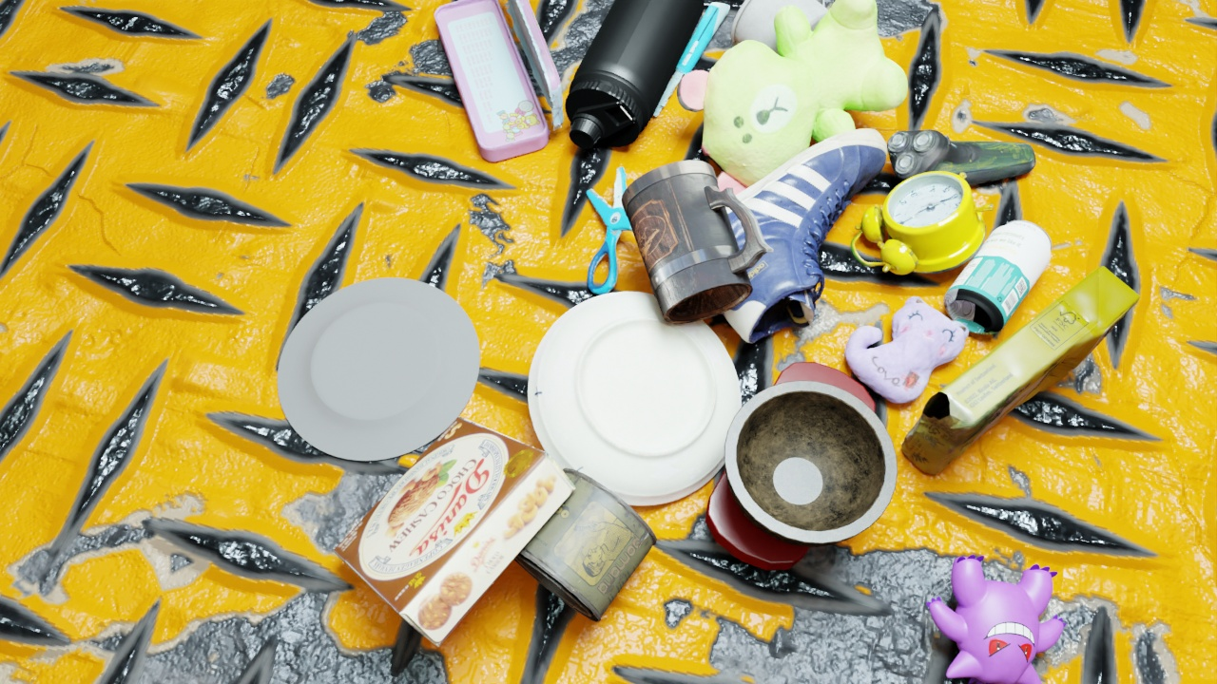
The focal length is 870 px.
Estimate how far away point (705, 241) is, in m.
0.649
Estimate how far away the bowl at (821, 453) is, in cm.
64.2
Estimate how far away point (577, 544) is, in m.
0.611
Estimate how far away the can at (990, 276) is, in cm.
76.2
